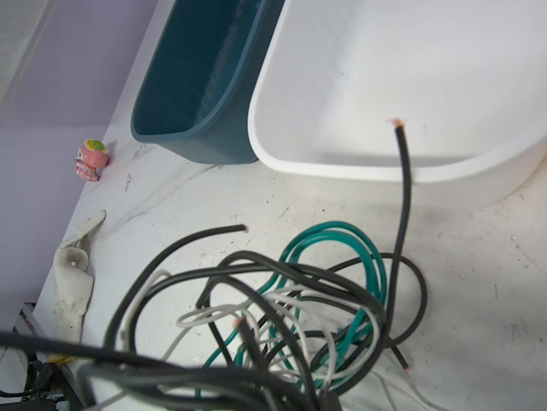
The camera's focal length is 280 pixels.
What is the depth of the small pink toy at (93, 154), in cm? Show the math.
Real span ≈ 6.3 cm
Edge pixels: (82, 178), (101, 141)
Span in the image = √((101 − 82)² + (178 − 141)²) = 42 px
Distance = focal length × real span / span in the image = 280 × 6.3 / 42 = 42.0 cm
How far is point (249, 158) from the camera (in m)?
0.252
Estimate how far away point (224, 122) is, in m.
0.208
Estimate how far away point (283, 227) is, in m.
0.226
